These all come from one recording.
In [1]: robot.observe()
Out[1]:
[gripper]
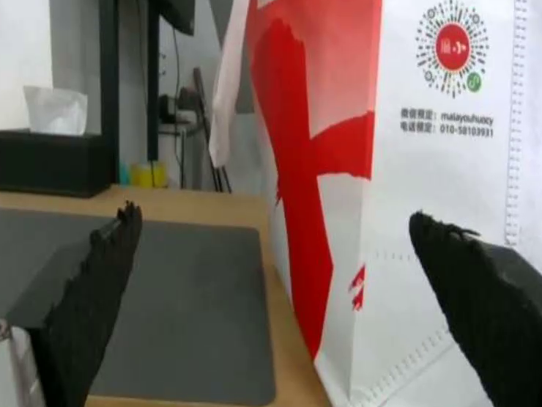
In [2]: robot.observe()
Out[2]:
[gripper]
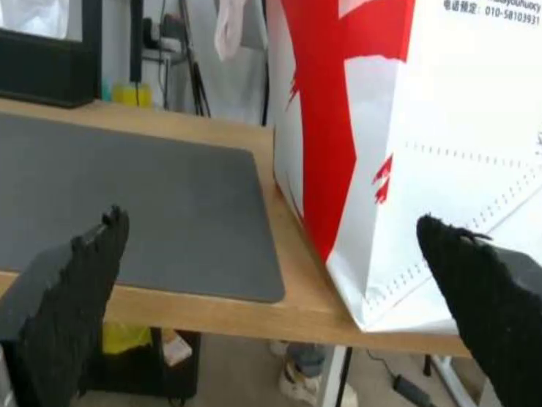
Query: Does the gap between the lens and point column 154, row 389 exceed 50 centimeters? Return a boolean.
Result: true
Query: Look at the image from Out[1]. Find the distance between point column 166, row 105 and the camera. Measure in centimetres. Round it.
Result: 209
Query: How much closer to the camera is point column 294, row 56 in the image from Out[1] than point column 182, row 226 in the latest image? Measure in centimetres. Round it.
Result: 7
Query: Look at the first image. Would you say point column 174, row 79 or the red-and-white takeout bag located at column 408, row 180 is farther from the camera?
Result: point column 174, row 79
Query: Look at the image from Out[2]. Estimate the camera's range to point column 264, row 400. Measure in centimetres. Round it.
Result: 137
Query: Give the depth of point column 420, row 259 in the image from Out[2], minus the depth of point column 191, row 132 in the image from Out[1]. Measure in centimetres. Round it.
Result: -198
